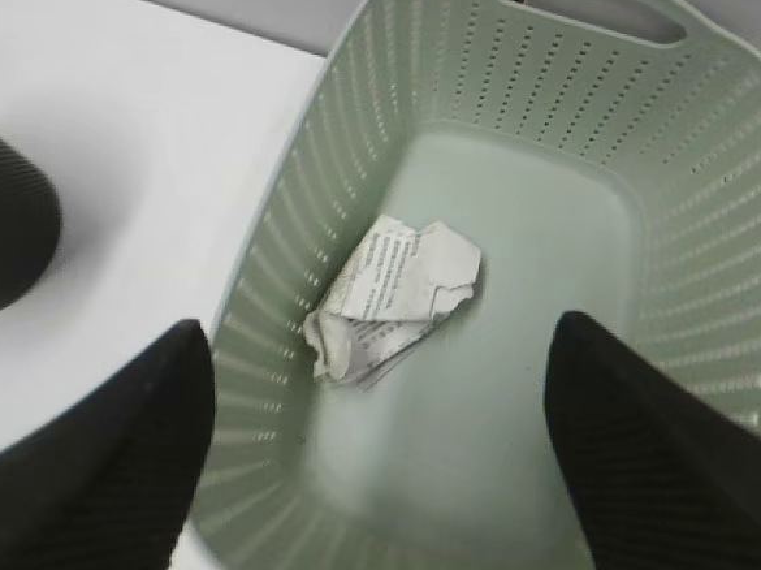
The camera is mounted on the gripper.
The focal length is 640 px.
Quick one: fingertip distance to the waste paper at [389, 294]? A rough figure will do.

13 cm

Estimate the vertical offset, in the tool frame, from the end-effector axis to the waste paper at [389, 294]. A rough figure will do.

down 5 cm

